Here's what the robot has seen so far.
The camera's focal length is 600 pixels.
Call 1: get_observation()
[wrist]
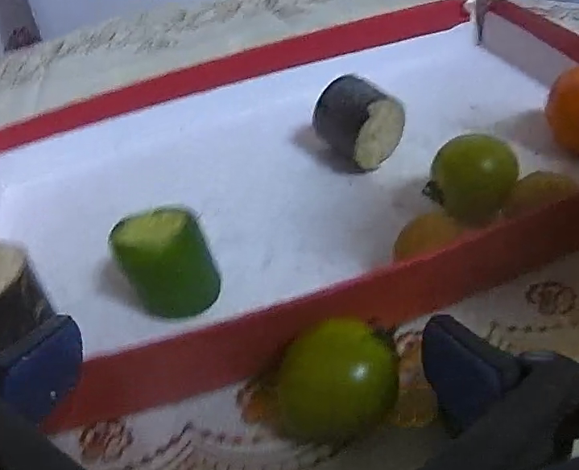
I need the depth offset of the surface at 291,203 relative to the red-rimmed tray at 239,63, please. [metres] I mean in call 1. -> roughly -0.064 m
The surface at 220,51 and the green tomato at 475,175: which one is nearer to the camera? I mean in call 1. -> the green tomato at 475,175
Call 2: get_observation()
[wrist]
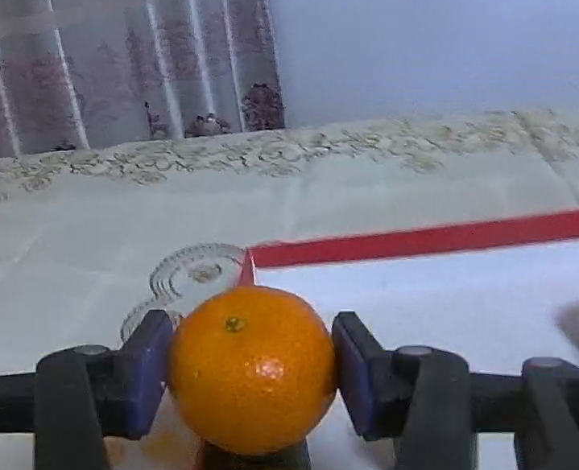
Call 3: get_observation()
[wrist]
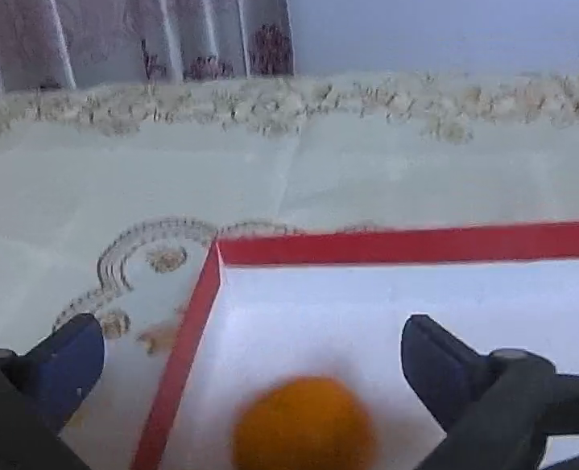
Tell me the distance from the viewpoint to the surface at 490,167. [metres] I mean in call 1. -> roughly 0.219 m
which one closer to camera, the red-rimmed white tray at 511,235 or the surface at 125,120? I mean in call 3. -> the red-rimmed white tray at 511,235
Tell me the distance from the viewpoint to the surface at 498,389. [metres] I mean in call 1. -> roughly 0.104 m
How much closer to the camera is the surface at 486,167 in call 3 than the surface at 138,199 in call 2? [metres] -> 0.137 m
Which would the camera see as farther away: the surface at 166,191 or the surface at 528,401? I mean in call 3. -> the surface at 166,191
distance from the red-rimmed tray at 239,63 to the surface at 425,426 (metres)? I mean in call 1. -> roughly 0.231 m
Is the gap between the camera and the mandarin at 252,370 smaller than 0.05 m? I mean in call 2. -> no
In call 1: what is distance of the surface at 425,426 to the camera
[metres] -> roughly 0.168 m
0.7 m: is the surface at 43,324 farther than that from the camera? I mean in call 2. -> no
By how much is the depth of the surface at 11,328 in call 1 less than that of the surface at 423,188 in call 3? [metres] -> 0.143 m
